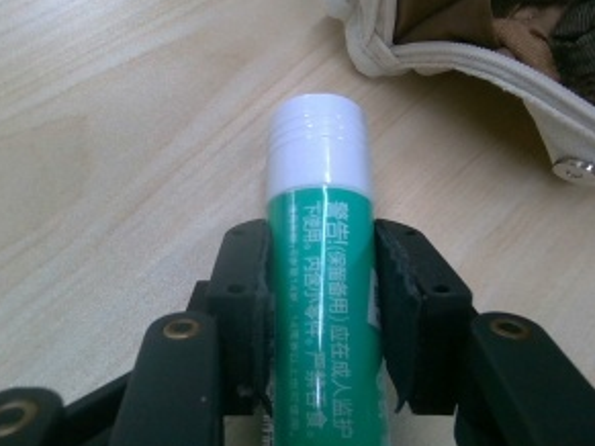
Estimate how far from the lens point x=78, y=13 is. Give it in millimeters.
143
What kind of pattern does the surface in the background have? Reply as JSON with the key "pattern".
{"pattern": "wood grain"}
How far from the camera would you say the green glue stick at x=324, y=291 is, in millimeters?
86
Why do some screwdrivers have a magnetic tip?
The magnet holds steel screws on the tip so they don't fall off while being put in place.
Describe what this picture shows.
A black gripper has its two fingers on either side of a green tube with a white cap, above a pale wooden surface with part of a beige-edged fabric item at the top right.
